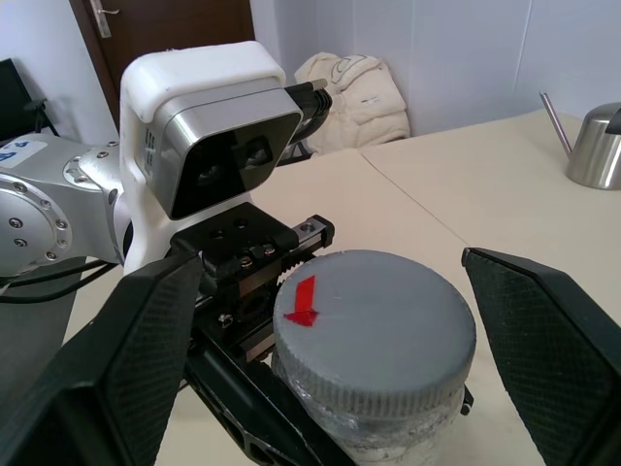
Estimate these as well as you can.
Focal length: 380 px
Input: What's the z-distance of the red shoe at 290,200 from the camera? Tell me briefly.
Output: The camera can't see the red shoe from here.
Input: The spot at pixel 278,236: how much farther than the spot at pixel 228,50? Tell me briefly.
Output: Just about 2.8 centimetres.
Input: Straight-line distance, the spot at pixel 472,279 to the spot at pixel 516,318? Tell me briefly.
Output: Close to 1.9 centimetres.
